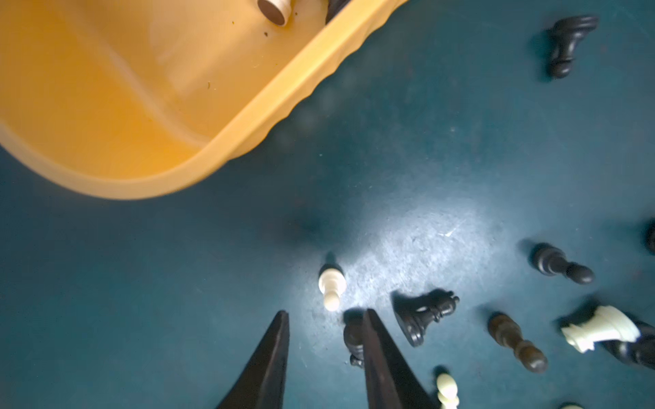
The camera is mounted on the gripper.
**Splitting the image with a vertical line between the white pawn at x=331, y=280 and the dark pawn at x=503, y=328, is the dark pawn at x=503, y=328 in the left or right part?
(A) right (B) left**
A

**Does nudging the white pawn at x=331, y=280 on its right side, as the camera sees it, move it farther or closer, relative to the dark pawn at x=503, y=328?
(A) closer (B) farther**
B

